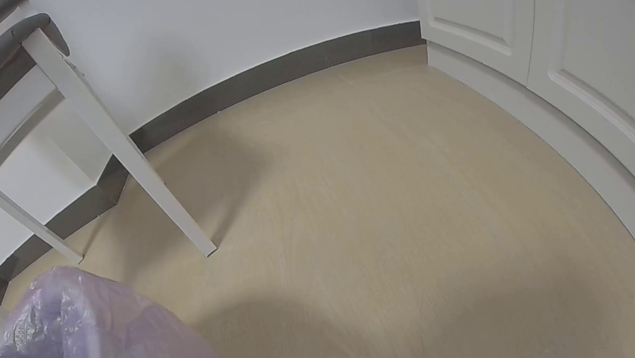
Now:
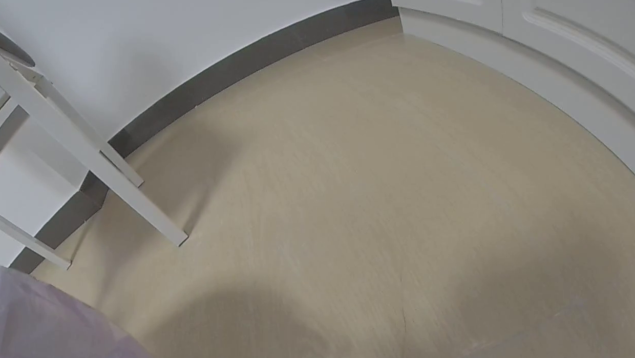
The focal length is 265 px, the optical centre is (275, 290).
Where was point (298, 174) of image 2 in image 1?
[328, 200]
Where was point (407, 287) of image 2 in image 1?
[426, 319]
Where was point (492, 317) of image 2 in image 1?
[494, 350]
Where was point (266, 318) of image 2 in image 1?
[298, 336]
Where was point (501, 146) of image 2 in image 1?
[513, 196]
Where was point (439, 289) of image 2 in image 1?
[452, 322]
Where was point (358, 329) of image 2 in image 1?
[382, 352]
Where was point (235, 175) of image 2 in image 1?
[265, 192]
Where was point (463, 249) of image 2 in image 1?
[474, 288]
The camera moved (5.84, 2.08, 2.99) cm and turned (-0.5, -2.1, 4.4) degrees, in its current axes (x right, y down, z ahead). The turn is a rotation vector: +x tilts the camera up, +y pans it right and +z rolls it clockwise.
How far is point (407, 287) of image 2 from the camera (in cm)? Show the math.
Match in image 1: (426, 319)
Lens distortion: too large to triangulate
Depth ≈ 25.9 cm
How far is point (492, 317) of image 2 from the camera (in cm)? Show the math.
Match in image 1: (494, 350)
Lens distortion: too large to triangulate
Depth ≈ 20.9 cm
